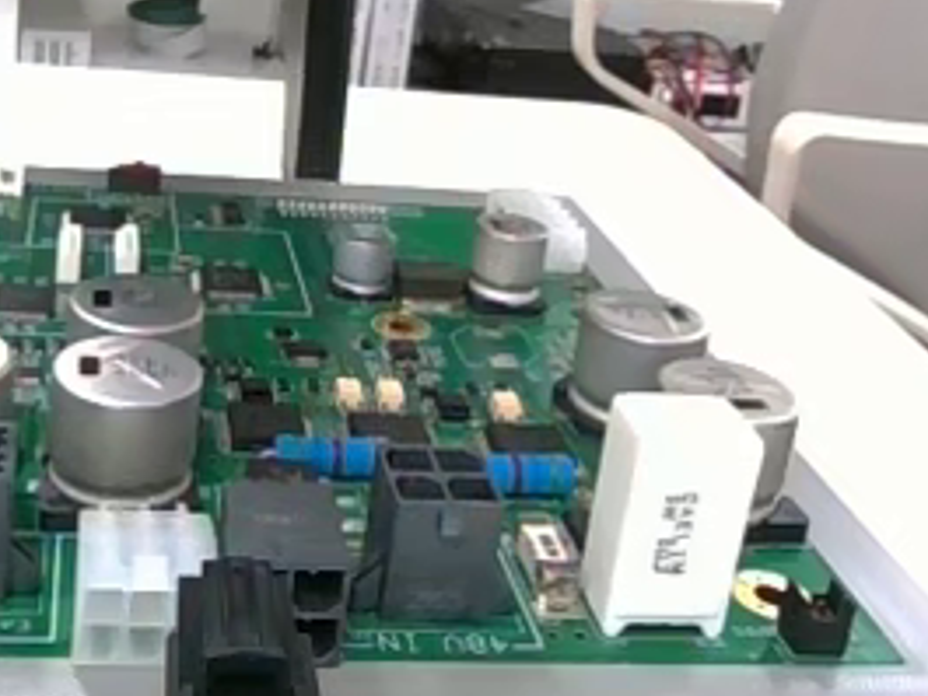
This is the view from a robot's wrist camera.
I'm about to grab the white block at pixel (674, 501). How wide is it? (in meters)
0.018
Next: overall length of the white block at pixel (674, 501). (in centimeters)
2.8
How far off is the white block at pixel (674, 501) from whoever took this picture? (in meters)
0.162
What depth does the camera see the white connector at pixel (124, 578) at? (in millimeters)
150
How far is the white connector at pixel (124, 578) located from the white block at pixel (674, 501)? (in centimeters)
6.5
